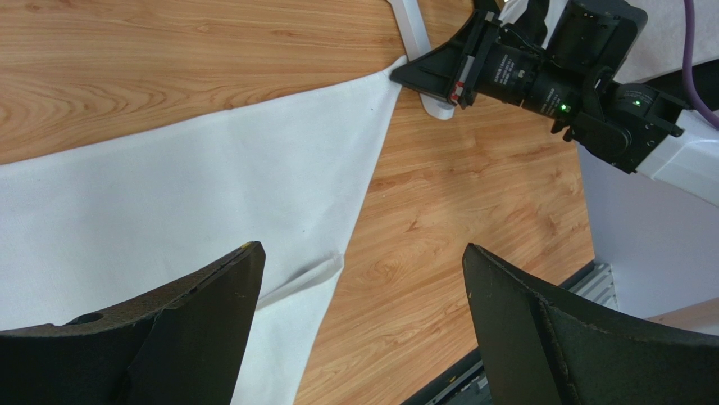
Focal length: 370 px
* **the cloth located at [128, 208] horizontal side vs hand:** Left
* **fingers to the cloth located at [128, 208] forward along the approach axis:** 10 cm
